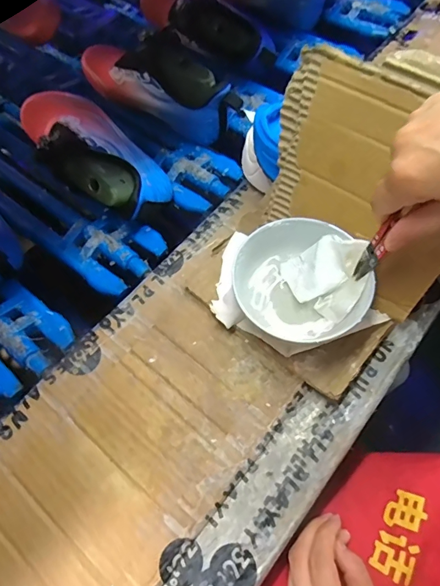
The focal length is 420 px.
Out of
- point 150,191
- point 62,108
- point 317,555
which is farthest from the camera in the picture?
point 62,108

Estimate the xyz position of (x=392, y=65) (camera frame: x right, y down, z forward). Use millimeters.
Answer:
(123, -163, 301)

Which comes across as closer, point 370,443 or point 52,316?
point 52,316

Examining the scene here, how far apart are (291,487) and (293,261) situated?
0.187 meters

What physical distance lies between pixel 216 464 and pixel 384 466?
0.176 metres

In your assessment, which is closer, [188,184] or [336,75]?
[336,75]

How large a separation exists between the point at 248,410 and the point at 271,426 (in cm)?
2.2

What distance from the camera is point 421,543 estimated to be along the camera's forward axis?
33.9 centimetres

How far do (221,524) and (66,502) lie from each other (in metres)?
0.121

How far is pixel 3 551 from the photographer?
313 mm

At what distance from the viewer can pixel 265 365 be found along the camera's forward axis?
0.364 m

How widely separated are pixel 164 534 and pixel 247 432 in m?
0.096

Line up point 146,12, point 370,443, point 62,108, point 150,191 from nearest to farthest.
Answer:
1. point 150,191
2. point 62,108
3. point 146,12
4. point 370,443

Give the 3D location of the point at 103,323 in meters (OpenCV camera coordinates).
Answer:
(-0.109, 0.028, 0.392)

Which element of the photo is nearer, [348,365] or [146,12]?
[348,365]

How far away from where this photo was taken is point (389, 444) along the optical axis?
1.058 m

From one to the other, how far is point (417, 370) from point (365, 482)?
798 mm

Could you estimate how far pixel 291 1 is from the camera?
628 millimetres

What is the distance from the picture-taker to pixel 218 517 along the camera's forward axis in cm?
32.1

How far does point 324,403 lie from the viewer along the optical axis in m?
0.355

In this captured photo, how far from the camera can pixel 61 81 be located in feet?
2.089

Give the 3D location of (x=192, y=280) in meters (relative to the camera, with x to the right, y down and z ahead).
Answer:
(-0.026, -0.012, 0.401)

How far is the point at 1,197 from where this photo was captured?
1.720ft
